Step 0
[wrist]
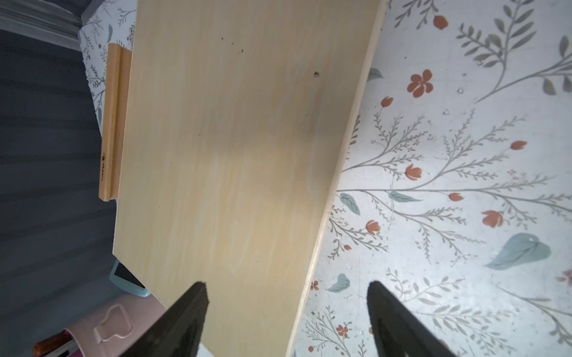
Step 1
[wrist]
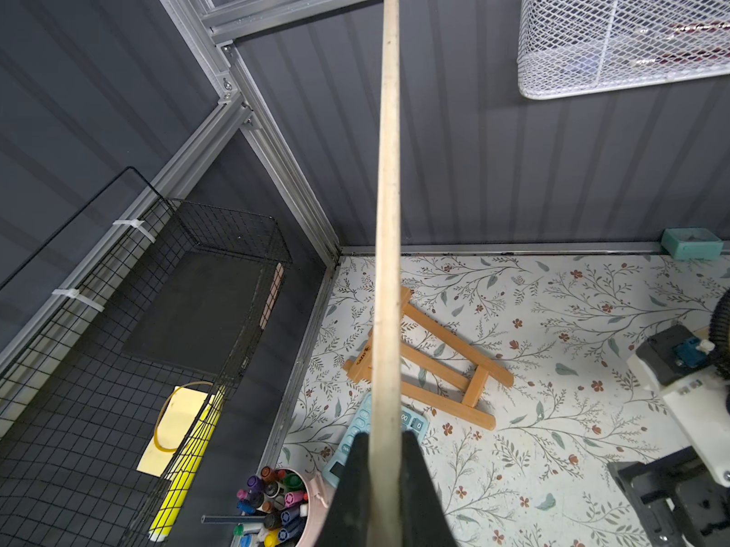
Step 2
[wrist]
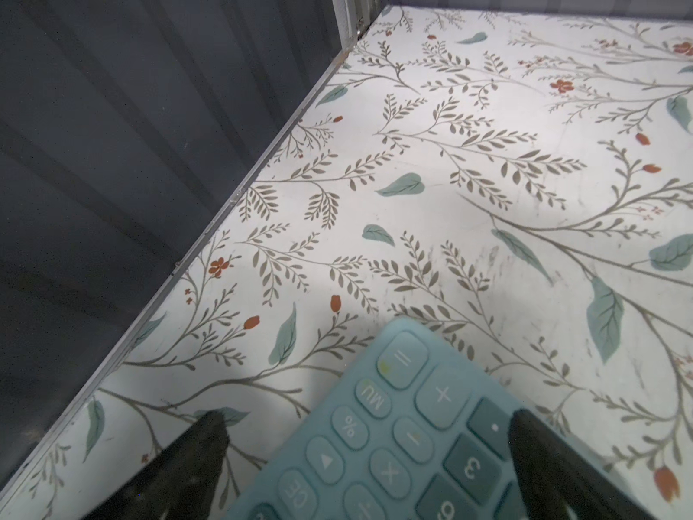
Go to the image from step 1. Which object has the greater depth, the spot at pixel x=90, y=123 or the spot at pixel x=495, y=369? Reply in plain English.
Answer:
Given the spot at pixel x=90, y=123 and the spot at pixel x=495, y=369, the farther one from the lens is the spot at pixel x=495, y=369.
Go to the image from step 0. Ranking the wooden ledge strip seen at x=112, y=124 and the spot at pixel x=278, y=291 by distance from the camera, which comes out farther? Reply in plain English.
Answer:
Out of the wooden ledge strip seen at x=112, y=124 and the spot at pixel x=278, y=291, the one further from the camera is the wooden ledge strip seen at x=112, y=124.
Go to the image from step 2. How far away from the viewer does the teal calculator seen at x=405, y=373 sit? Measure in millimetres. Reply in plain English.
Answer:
Along the camera's viewing axis, the teal calculator seen at x=405, y=373 is 126 millimetres out.
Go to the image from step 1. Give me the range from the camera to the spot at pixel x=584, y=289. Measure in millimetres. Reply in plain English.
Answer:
The spot at pixel x=584, y=289 appears at a camera distance of 528 millimetres.
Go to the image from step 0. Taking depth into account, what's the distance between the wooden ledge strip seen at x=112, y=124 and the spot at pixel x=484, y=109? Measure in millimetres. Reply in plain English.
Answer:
Between the wooden ledge strip seen at x=112, y=124 and the spot at pixel x=484, y=109, the distance is 382 millimetres.
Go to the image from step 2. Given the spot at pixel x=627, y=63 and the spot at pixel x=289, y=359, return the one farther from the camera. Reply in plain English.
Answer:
Between the spot at pixel x=627, y=63 and the spot at pixel x=289, y=359, the one lying at greater depth is the spot at pixel x=627, y=63.
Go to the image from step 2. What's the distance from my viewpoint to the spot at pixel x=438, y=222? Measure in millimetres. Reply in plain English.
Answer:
By my estimate, the spot at pixel x=438, y=222 is 177 millimetres from the camera.
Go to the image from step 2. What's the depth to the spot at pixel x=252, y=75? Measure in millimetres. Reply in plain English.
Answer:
The distance from the camera to the spot at pixel x=252, y=75 is 275 millimetres.
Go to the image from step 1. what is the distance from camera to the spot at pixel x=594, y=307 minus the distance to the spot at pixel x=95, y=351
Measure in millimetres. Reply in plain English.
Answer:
The spot at pixel x=594, y=307 is more remote from the camera than the spot at pixel x=95, y=351 by 167 millimetres.
